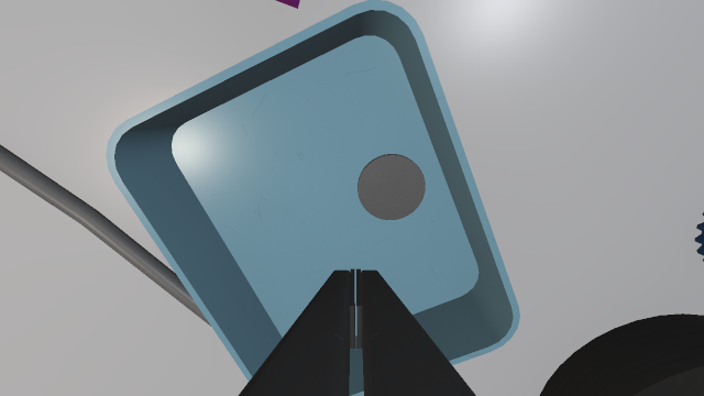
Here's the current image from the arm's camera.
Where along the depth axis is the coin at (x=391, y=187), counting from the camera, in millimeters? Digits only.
108
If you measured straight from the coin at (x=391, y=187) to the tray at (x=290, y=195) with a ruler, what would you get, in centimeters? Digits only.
3.5
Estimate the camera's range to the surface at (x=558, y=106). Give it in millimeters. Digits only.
105
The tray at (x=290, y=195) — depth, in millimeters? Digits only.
111
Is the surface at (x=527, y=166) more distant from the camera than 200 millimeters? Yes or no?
No.
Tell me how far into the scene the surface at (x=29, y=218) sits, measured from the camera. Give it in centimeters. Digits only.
11.7
